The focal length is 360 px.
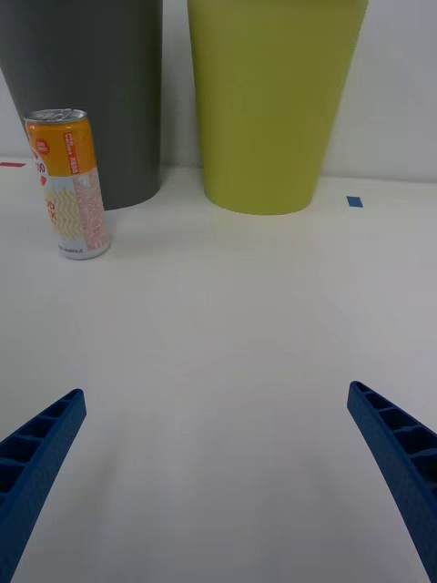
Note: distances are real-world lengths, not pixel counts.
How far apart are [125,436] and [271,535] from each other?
9.7 centimetres

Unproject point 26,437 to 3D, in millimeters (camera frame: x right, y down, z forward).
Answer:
(-64, 49, 118)

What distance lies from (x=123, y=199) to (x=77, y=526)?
0.384 metres

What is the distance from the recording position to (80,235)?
35.0cm

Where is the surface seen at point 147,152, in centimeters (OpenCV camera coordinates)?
(-9.1, -18.2, 46.5)

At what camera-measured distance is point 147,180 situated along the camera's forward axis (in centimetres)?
48.9

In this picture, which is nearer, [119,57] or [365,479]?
[365,479]

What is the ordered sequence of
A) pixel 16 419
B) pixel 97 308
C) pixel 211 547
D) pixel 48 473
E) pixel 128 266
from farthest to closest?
pixel 128 266, pixel 97 308, pixel 16 419, pixel 211 547, pixel 48 473

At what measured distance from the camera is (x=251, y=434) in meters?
0.217

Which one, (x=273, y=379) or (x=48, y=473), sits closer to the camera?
(x=48, y=473)

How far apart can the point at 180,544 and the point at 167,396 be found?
0.086 m

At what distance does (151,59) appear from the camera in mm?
408

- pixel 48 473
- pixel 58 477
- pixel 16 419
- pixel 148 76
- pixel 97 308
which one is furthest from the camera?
pixel 148 76

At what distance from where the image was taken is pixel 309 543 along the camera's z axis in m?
0.171

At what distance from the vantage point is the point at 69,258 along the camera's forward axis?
0.368 m

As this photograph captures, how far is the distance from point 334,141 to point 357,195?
108mm

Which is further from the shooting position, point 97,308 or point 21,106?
point 21,106

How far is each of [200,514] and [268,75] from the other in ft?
1.275

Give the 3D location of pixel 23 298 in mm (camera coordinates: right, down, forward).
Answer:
(-173, 5, 317)

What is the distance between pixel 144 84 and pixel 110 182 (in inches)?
4.75

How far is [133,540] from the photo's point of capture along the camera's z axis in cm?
17.0

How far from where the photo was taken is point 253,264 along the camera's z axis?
1.219 ft

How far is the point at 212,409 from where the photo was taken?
23.0 cm
